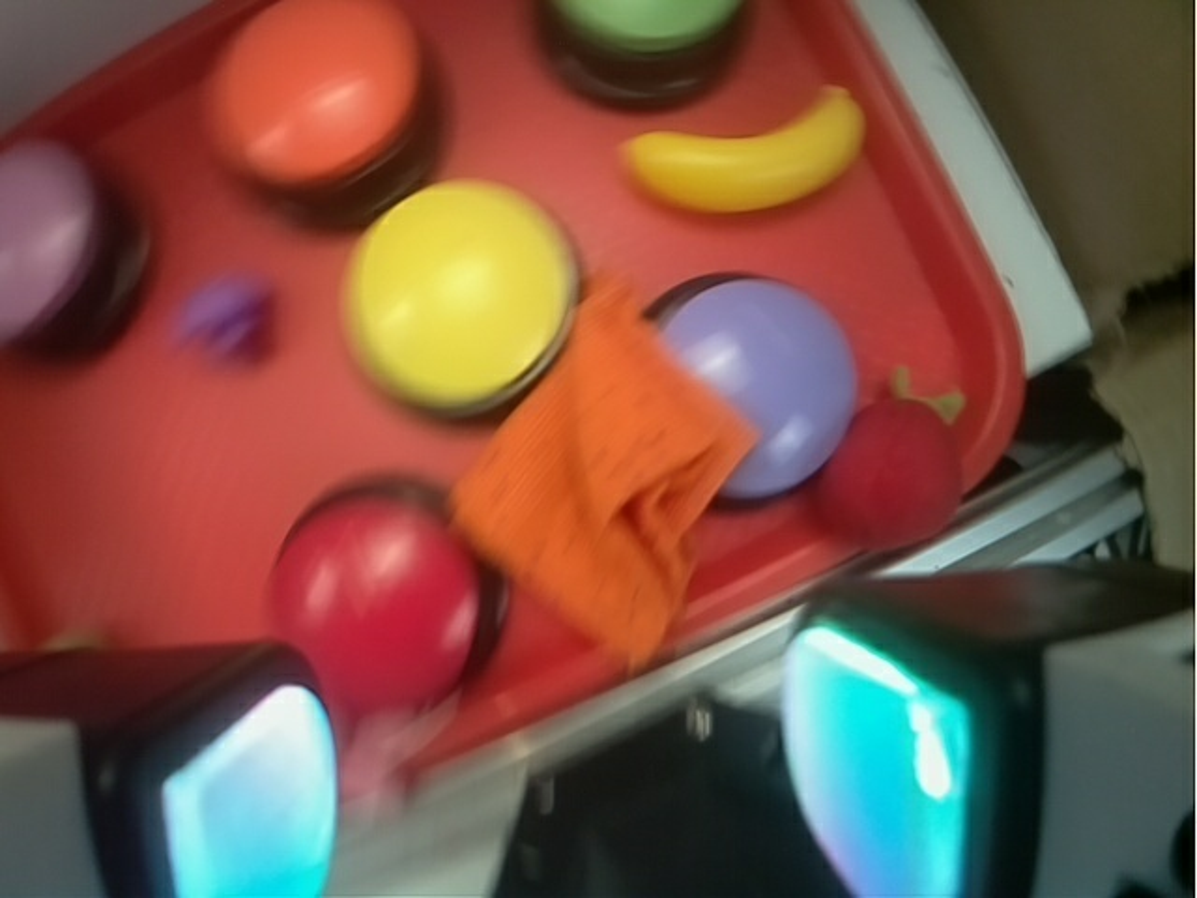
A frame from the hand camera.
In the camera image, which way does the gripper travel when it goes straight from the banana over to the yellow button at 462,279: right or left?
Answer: left
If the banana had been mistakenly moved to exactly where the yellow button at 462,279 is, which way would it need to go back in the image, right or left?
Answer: right
